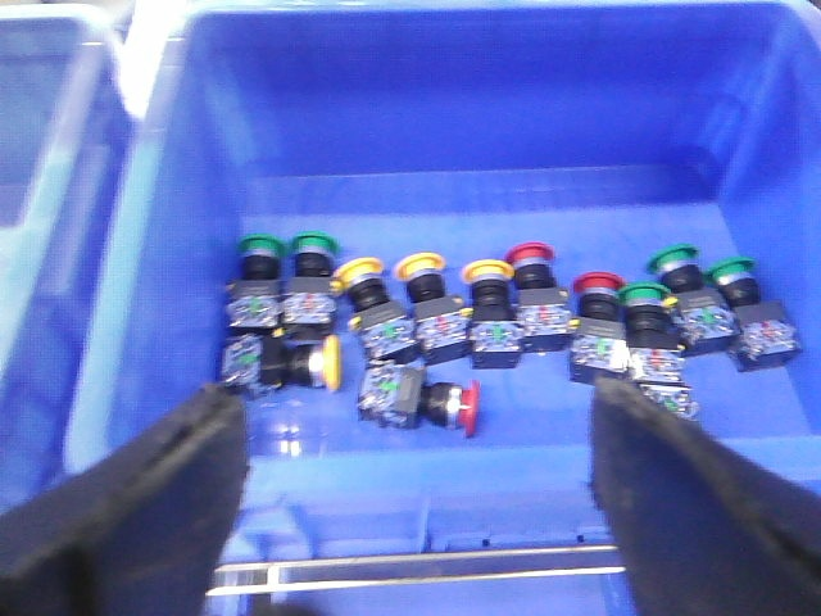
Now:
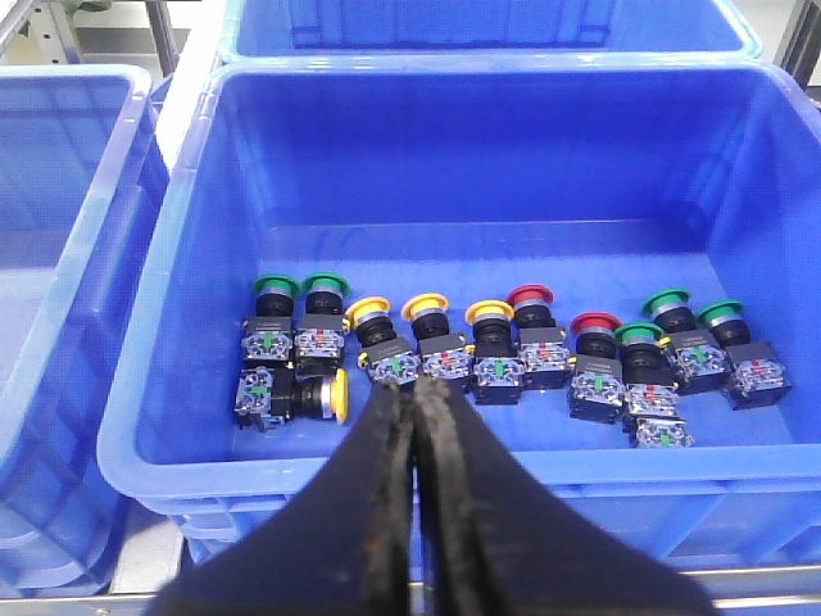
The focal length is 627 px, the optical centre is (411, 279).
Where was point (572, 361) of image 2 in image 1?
[574, 324]
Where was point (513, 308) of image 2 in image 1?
[512, 267]
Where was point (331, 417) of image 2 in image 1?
[322, 386]
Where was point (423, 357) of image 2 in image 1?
[418, 321]
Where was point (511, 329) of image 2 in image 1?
[509, 289]
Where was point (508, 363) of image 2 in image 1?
[507, 327]
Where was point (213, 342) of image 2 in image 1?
[193, 313]
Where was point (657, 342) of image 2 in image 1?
[663, 302]
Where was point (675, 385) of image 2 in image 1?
[680, 348]
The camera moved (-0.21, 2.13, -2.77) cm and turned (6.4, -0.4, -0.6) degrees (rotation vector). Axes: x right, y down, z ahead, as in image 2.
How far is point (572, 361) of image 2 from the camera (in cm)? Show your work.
In image 1: (574, 324)
Lens distortion: small
With the camera's turn undone = (574, 324) rotated by (-6.4, 0.4, 0.6) degrees = (580, 397)
Parallax in y = 397 − 361 = 36 px
Pixels from centre = 397 − 279 = 118 px
Depth = (focal length × move down − pixels from centre × move ahead) ÷ parallax = (627 × 2.13 − 118 × (-2.77)) ÷ 36 = (1335.51 − (-326.86)) ÷ 36 = 1662.37 ÷ 36 = 46.2 cm
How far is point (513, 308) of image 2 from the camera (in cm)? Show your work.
In image 1: (512, 267)
Lens distortion: small
With the camera's turn undone = (512, 267) rotated by (-6.4, 0.4, 0.6) degrees = (517, 338)
Parallax in y = 338 − 308 = 30 px
Pixels from centre = 338 − 279 = 59 px
Depth = (focal length × move down − pixels from centre × move ahead) ÷ parallax = (627 × 2.13 − 59 × (-2.77)) ÷ 30 = (1335.51 − (-163.43)) ÷ 30 = 1498.94 ÷ 30 = 50.0 cm
